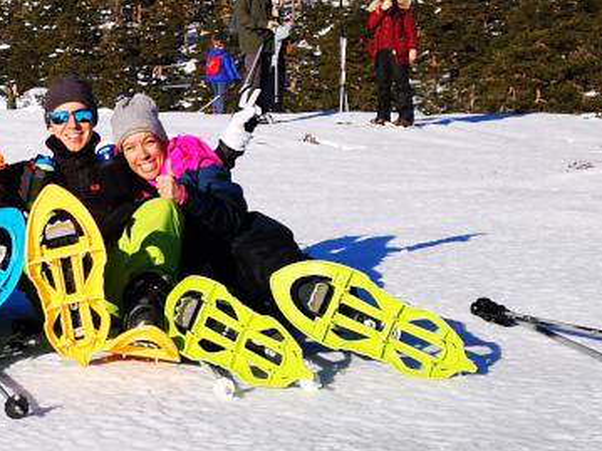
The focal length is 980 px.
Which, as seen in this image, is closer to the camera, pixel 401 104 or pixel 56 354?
pixel 56 354

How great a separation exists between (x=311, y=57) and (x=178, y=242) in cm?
3570

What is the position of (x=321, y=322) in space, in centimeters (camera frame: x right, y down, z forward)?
(4, 34, 368)

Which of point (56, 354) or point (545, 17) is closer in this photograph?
point (56, 354)

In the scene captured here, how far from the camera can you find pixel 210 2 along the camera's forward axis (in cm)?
4480

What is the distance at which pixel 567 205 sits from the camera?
334 inches

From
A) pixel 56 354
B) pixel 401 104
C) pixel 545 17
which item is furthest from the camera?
pixel 545 17

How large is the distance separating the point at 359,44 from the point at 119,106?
33.8 m

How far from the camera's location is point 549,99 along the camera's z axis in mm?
29643

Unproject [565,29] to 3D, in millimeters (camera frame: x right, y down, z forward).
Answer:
(8559, -6794, 37126)

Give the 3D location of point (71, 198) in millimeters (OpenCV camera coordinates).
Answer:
(-821, -94, 3461)

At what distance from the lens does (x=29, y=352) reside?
12.8 feet

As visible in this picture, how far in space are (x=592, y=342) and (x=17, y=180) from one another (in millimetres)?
2544

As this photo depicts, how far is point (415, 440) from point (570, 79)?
29530 mm

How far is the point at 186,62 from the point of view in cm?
3826

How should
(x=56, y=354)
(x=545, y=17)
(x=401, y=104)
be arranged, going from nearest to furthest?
(x=56, y=354)
(x=401, y=104)
(x=545, y=17)

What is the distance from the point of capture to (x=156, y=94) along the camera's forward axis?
33.5 meters

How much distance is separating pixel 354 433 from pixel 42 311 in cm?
137

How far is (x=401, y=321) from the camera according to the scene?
3.71 metres

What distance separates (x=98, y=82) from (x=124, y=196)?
30.7m

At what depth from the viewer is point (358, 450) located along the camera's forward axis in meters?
2.98

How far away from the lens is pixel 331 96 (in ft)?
98.7
